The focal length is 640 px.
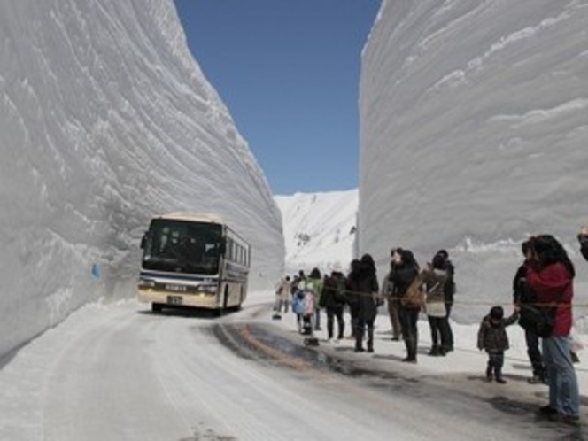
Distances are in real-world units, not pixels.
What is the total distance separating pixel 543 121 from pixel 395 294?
6407mm

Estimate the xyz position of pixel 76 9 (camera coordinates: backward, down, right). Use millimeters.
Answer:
(-19266, -6373, -6560)

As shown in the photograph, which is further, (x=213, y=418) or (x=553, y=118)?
(x=553, y=118)

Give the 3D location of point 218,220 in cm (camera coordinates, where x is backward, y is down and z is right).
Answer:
(-1909, -1, -226)

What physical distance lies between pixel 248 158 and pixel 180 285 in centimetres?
3555

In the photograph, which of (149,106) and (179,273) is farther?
(149,106)

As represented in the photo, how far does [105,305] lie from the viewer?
20.9 meters

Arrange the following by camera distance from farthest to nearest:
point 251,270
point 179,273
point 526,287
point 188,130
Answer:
point 251,270
point 188,130
point 179,273
point 526,287

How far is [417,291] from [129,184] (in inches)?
749

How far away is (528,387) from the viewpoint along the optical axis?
301 inches

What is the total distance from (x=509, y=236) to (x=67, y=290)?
32.7 feet

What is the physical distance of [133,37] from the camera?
30.0 meters

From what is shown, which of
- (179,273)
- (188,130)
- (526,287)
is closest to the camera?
(526,287)

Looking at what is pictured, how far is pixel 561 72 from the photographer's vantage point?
14.2 m

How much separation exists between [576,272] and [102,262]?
14572mm

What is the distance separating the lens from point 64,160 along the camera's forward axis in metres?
14.3

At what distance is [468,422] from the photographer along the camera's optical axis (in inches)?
216

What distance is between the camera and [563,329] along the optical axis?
232 inches

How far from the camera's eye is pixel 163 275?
1806 centimetres

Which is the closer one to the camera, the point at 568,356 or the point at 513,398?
the point at 568,356

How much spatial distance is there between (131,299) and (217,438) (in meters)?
22.4

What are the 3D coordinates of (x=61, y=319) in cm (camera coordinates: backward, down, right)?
(-1348, 208, -491)

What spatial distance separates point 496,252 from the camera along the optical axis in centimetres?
1417
